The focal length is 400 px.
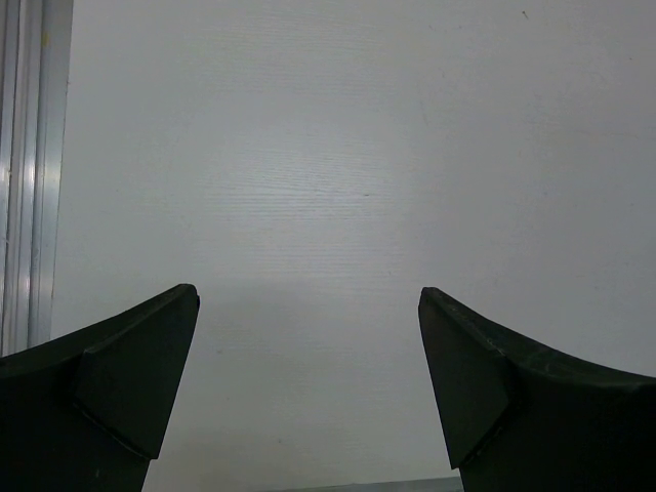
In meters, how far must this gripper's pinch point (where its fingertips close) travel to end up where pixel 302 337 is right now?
0.26

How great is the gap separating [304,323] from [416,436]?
0.16 metres

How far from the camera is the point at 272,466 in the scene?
386 mm

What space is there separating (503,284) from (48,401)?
0.45 meters

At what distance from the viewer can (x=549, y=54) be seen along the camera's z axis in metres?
0.48

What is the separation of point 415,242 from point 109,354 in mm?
373

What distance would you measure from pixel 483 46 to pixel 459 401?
0.48 metres

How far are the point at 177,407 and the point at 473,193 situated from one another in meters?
0.38

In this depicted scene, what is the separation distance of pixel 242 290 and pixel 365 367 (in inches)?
5.77

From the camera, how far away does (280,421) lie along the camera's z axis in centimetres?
39.1

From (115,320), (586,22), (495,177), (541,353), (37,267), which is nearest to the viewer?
(541,353)

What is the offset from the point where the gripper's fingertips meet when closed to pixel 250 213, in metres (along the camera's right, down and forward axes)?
(-0.065, -0.053, 0.257)

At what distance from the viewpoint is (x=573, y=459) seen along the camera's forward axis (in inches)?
2.44

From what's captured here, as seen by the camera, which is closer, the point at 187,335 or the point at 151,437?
the point at 151,437

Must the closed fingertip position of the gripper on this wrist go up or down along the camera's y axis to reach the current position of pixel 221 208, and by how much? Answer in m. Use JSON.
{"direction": "up", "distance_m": 0.058}

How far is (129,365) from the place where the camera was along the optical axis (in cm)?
10.0

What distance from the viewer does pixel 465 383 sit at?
102 millimetres

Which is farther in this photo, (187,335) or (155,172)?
(155,172)

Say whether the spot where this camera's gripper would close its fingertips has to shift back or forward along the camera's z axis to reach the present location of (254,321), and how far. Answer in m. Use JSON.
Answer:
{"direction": "forward", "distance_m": 0.247}

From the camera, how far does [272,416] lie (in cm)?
39.0

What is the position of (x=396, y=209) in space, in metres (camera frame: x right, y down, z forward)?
(0.081, -0.043, 0.431)

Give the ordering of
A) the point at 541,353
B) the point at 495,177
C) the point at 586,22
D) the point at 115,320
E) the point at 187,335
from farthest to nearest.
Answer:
the point at 586,22 > the point at 495,177 > the point at 187,335 > the point at 115,320 > the point at 541,353

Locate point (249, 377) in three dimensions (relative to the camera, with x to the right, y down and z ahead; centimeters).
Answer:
(-6.9, 12.4, 39.1)

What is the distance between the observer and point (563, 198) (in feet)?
1.52

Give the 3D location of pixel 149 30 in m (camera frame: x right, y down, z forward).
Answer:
(-0.177, -0.227, 0.411)

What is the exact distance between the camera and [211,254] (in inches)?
15.64

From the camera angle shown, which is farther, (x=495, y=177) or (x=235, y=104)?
(x=495, y=177)
